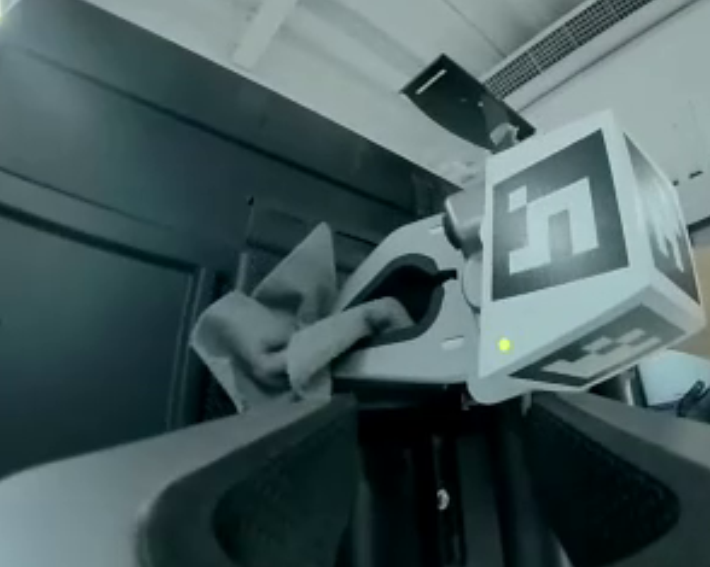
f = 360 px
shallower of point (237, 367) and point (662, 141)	Point (237, 367).
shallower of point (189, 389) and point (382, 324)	Point (382, 324).
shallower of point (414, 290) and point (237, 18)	Point (414, 290).
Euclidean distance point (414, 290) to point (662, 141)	302.1 cm.
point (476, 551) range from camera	29.7 cm.
